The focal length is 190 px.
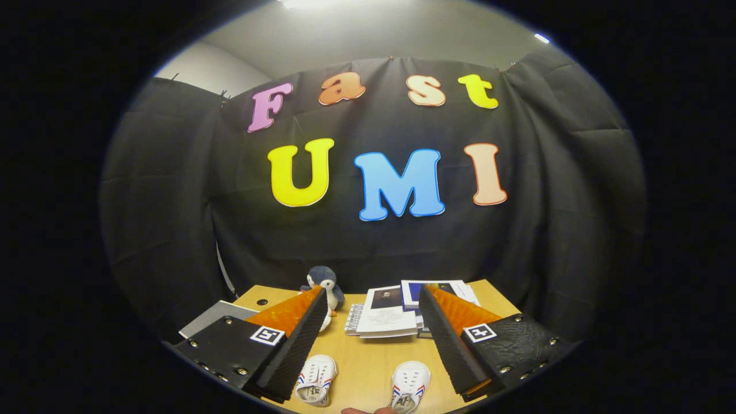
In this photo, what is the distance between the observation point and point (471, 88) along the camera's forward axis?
64.8 cm

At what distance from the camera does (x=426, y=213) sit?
0.734 metres

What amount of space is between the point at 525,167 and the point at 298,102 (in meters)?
1.162

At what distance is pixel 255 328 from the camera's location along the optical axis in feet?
0.209

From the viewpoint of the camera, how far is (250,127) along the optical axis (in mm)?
753

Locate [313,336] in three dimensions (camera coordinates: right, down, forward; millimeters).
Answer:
(-39, 90, 92)

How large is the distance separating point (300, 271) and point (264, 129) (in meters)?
0.837

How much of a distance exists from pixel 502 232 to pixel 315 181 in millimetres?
880

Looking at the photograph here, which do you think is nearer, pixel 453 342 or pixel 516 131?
pixel 453 342

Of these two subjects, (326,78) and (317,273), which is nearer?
(317,273)

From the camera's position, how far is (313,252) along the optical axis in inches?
31.37

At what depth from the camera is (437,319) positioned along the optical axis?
0.317 ft

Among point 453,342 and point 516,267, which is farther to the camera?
point 516,267

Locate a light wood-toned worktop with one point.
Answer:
[362, 362]

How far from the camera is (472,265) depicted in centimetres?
75.2

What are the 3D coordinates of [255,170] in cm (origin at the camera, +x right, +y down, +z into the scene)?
(-58.7, -25.0, 77.7)

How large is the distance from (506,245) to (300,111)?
4.070ft

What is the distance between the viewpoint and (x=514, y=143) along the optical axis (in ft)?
2.193
